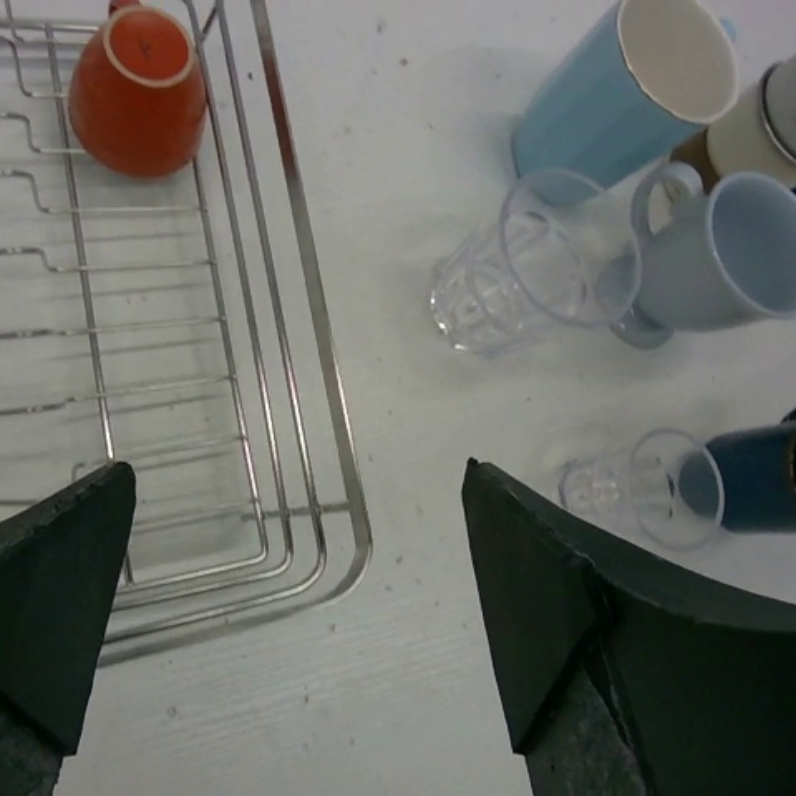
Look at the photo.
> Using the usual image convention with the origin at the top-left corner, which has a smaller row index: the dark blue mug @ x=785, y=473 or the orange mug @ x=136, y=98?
The orange mug.
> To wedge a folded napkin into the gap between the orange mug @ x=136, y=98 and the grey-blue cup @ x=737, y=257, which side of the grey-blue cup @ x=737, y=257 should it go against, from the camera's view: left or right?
Left.
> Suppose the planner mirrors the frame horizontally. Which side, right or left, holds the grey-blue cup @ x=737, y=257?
Left.
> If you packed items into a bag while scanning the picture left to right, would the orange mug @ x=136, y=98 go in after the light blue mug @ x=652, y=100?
No.
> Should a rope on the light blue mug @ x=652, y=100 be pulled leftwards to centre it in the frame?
Yes.
